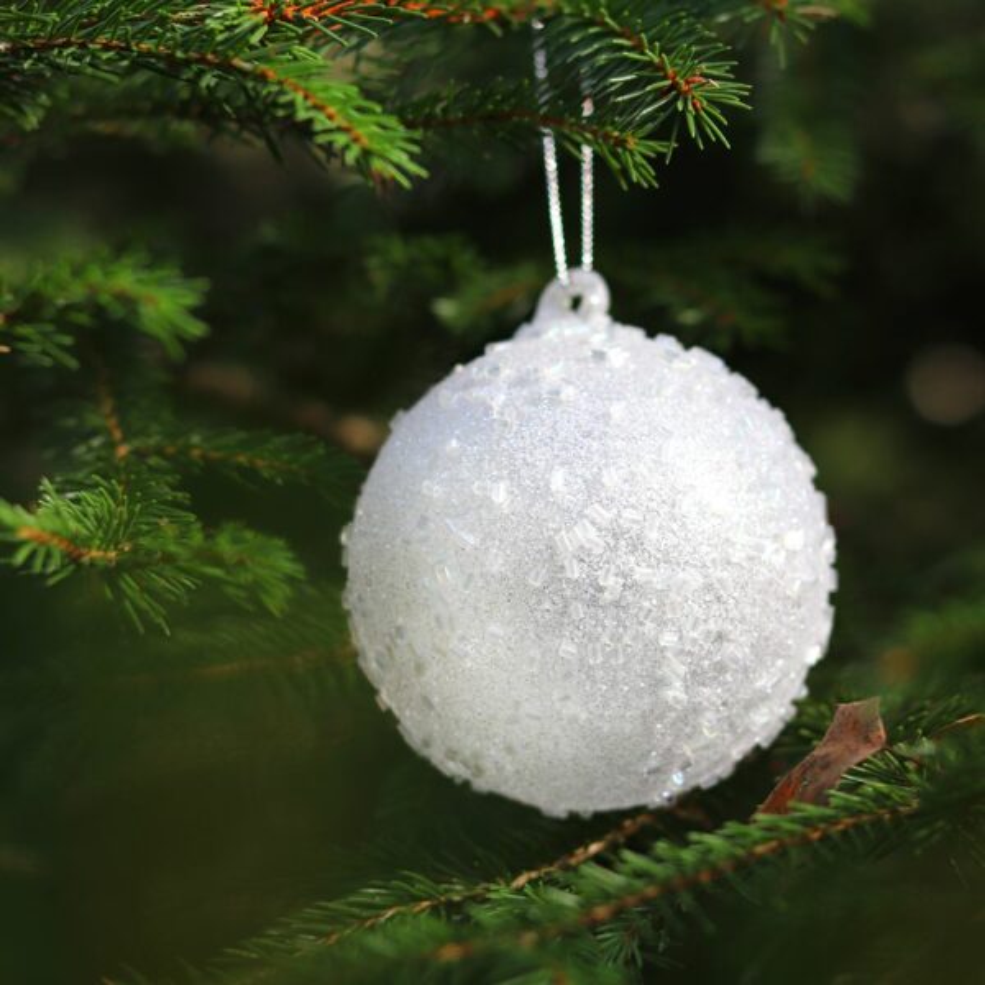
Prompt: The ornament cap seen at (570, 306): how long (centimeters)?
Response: 1.8 centimeters

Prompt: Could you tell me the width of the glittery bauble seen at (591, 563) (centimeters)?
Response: 8.3 centimeters

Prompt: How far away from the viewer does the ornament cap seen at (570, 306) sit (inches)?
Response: 12.9 inches

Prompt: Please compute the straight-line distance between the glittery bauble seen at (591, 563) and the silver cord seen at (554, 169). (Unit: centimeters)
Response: 7.7 centimeters

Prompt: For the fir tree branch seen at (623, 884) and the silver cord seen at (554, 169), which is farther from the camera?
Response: The silver cord

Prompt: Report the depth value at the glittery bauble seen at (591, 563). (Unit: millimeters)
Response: 285 millimeters

